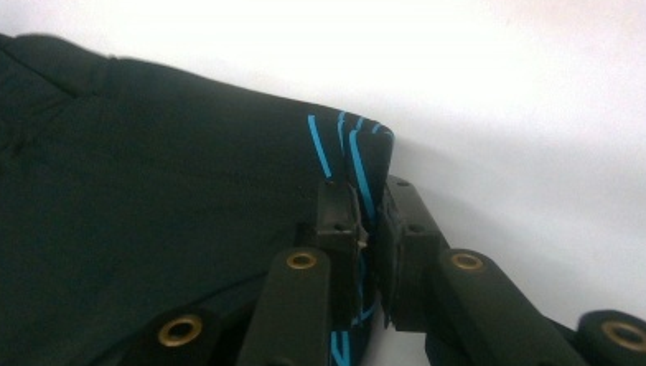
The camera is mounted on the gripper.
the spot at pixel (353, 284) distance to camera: 3.3 inches
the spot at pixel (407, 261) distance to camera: 3.2 inches
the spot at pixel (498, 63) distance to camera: 5.7 inches
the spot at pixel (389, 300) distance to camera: 3.3 inches
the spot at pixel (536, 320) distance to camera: 2.2 inches
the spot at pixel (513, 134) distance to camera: 5.3 inches
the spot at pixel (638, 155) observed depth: 4.7 inches
